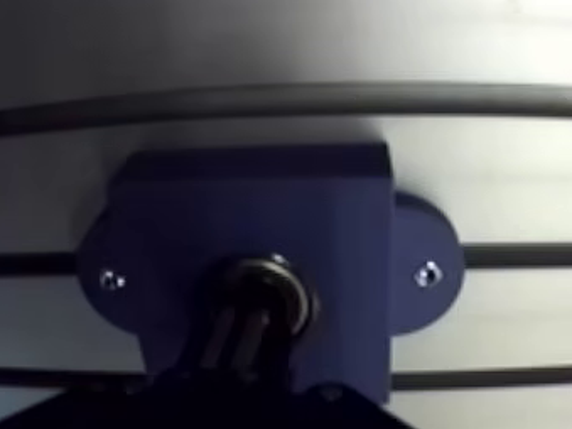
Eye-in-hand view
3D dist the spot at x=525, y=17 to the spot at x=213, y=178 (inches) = 3.7
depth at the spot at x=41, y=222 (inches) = 7.9
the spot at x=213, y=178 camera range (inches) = 6.5
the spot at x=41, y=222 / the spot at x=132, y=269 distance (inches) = 1.9
